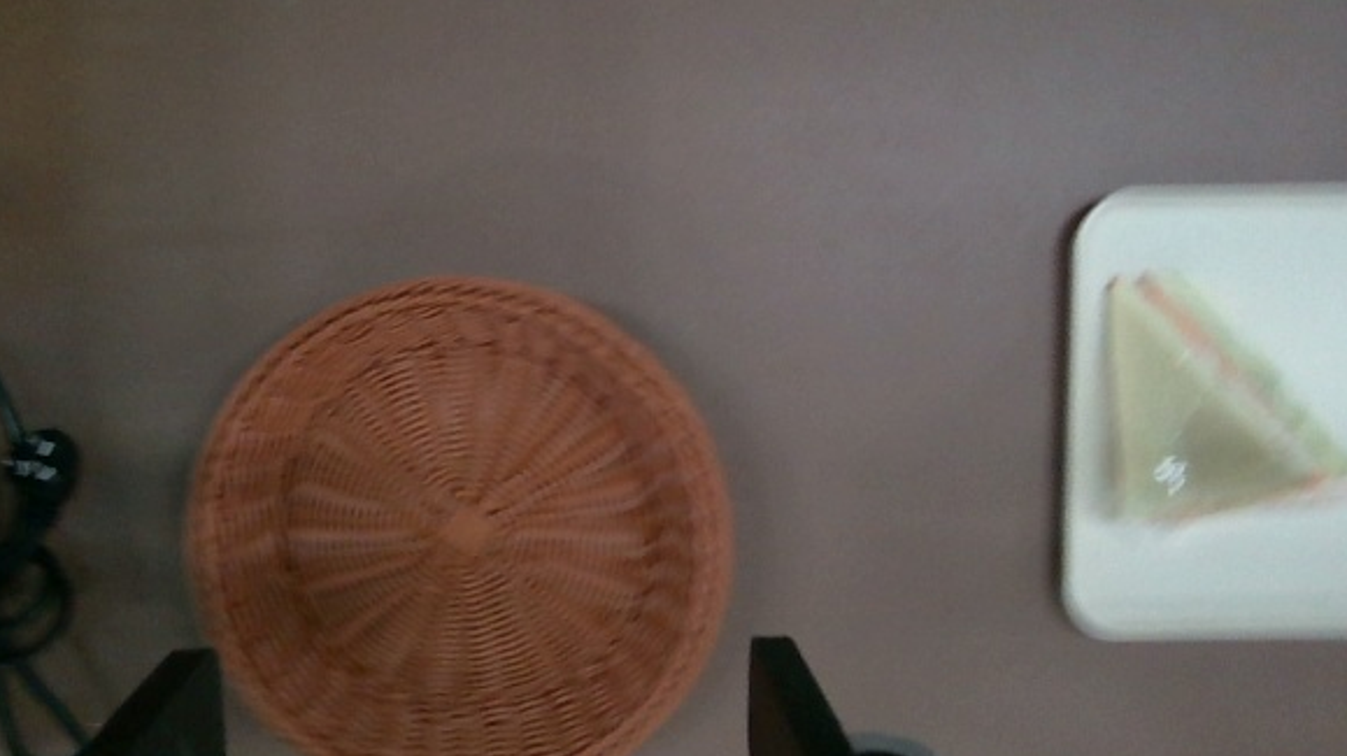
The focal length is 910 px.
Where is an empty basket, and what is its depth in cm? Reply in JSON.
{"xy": [461, 533], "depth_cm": 52.7}
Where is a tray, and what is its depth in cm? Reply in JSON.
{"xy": [1231, 596], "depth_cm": 54.3}
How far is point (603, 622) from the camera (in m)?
0.531
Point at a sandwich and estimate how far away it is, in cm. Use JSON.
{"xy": [1196, 429], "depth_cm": 53.4}
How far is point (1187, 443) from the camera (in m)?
0.534
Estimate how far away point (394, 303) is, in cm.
47.2
